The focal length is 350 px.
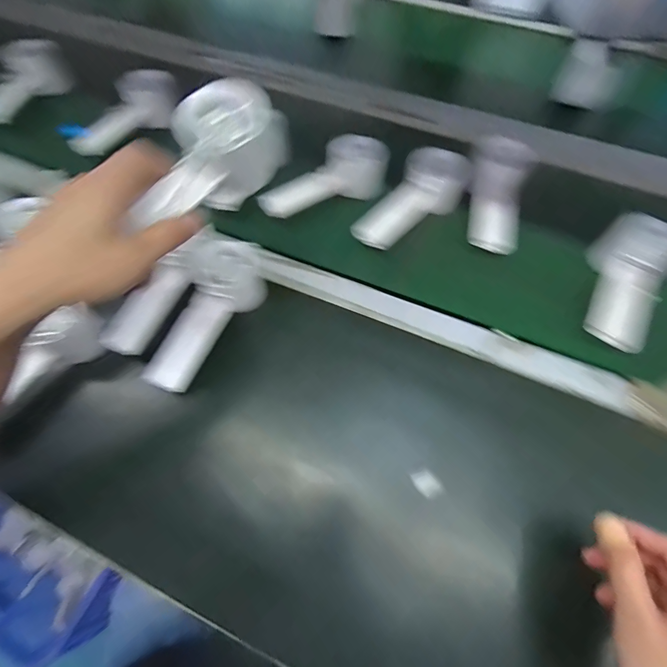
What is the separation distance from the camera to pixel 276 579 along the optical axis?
21.75 inches

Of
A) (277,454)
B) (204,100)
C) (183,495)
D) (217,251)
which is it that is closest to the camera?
(204,100)

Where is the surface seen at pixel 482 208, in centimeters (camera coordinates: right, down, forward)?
(18.2, -15.3, 42.2)

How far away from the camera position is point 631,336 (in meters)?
0.35

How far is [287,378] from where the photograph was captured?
56.8 centimetres

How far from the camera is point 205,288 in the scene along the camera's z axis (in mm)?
353

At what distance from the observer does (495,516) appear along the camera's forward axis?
0.55 meters

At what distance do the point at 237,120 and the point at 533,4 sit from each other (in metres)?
0.94

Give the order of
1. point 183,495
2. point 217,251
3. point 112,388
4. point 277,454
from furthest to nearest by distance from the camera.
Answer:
1. point 277,454
2. point 183,495
3. point 112,388
4. point 217,251

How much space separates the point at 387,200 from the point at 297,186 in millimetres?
117

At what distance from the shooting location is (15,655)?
614mm

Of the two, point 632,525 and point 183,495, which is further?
point 183,495

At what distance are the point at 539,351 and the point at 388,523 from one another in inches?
15.31

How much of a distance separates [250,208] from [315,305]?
0.17 meters

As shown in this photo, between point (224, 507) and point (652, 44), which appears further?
point (652, 44)

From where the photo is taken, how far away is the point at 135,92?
0.49m

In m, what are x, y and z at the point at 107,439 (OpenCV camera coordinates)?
(-0.284, 0.134, 0.435)

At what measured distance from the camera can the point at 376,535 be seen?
1.918 ft

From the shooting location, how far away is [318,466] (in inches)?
23.93

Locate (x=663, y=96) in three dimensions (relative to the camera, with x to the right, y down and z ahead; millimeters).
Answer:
(638, -457, 668)

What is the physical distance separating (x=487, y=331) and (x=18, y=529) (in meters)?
1.18

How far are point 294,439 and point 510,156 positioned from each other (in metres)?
0.54

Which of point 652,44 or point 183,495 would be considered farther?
point 652,44
